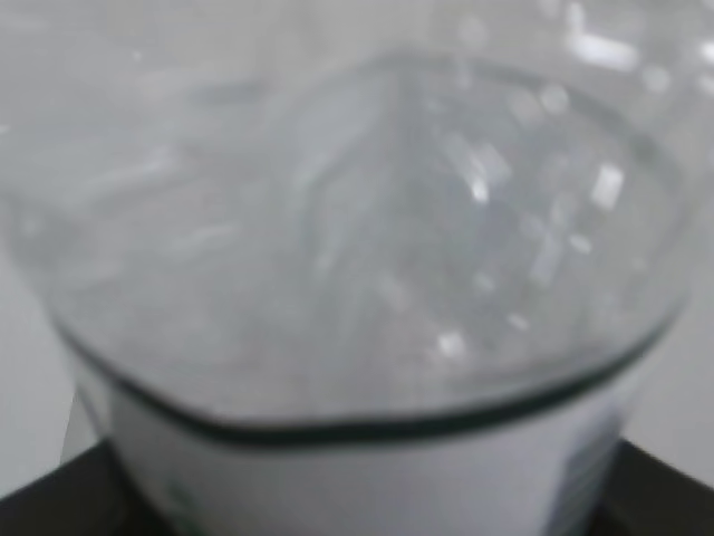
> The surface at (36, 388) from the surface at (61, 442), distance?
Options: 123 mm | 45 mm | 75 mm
45 mm
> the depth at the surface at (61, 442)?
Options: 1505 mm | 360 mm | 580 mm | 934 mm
360 mm
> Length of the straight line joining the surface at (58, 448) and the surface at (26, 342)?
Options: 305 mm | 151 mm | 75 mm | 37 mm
75 mm
